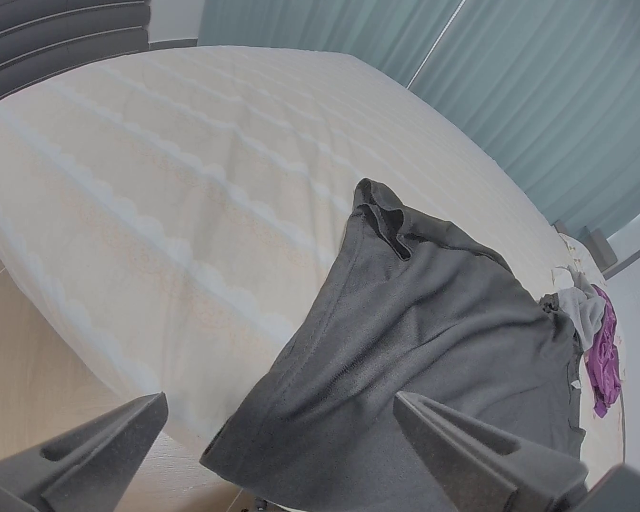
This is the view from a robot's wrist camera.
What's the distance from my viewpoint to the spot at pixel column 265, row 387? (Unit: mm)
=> 126 millimeters
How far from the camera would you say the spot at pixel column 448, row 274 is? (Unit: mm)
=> 255 millimeters
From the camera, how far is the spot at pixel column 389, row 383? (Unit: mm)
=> 149 millimeters
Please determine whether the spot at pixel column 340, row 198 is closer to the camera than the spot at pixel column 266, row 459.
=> no
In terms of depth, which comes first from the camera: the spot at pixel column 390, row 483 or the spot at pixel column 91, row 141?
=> the spot at pixel column 390, row 483
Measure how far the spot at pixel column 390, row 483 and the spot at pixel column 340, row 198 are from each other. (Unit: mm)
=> 247 millimeters
